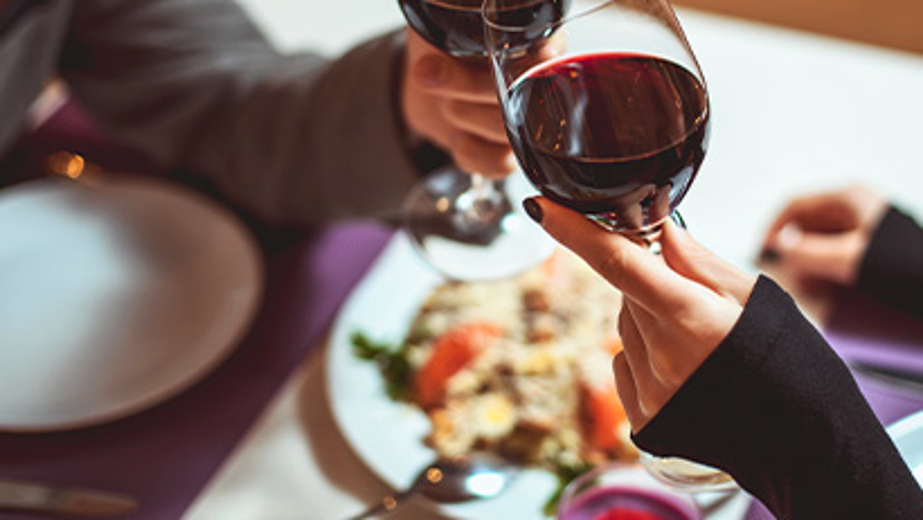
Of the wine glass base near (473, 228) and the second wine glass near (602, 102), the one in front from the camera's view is the second wine glass.
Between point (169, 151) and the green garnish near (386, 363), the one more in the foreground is the green garnish near (386, 363).
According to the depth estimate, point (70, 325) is 961 mm from the camera.
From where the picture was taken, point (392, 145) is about 1001 mm away.
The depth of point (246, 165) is 1065 mm.
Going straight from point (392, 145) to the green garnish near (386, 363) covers 138 mm.
